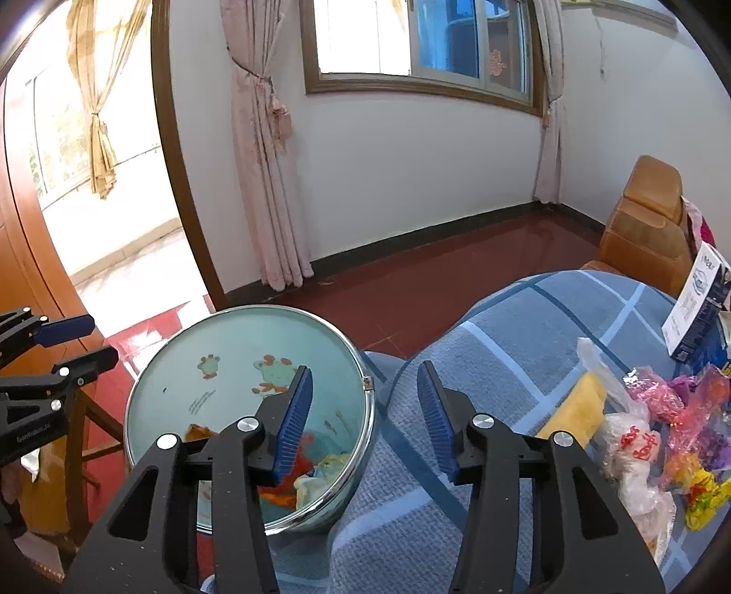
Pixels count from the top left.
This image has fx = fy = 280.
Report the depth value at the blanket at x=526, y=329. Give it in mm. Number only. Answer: 217
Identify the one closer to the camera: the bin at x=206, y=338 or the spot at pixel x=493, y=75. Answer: bin at x=206, y=338
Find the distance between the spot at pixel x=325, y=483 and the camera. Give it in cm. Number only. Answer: 22.6
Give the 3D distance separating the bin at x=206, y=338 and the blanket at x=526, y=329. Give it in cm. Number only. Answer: 31.8
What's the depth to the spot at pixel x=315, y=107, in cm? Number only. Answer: 91.3
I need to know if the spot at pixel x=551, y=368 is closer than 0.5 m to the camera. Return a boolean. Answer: true
